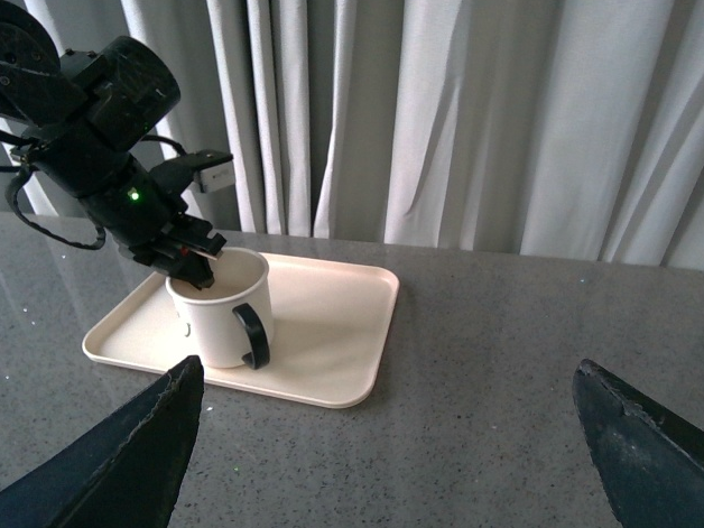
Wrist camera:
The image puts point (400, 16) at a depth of 50.2 centimeters.
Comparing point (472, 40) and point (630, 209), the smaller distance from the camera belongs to point (472, 40).
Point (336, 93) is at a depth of 52.9 centimeters.
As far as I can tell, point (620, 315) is 51.1 centimeters from the camera.
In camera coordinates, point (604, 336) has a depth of 47.9 centimeters.
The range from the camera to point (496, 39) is 48.2 centimeters.
